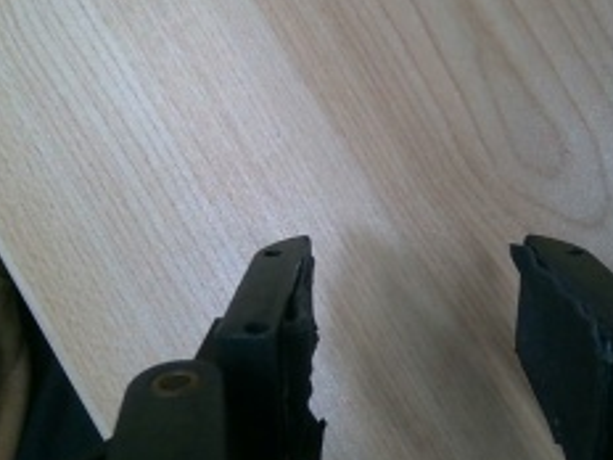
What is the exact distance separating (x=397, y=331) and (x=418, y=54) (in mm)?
59

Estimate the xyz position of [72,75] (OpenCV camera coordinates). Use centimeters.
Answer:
(-5.3, -3.5, 13.8)

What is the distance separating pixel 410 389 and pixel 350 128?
0.057m

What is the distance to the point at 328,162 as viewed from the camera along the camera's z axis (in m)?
0.124

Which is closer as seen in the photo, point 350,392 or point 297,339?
point 297,339

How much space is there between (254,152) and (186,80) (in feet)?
0.074

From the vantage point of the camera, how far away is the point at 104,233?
0.446 ft

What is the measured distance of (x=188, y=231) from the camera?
0.131 metres

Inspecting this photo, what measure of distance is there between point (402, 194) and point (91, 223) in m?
0.071

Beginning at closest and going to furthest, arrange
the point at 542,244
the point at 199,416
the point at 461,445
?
the point at 199,416 → the point at 542,244 → the point at 461,445

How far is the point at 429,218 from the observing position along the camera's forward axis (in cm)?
11.9

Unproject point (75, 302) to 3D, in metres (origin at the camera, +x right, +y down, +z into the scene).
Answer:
(-0.052, 0.017, 0.137)

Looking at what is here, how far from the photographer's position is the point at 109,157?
136 millimetres

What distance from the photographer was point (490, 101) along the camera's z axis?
11.7 cm

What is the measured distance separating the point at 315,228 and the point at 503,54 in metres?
0.054

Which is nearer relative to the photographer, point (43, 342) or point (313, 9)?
point (313, 9)

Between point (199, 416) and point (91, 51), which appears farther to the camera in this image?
point (91, 51)

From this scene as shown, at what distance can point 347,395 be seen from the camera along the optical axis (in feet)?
0.401

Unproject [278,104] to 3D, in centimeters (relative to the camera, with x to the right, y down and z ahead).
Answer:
(-0.6, -2.7, 12.7)

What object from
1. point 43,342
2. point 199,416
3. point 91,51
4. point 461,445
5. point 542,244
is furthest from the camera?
point 43,342

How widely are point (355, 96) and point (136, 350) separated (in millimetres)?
75

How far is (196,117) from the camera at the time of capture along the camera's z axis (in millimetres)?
131

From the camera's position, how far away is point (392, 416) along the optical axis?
0.393 ft
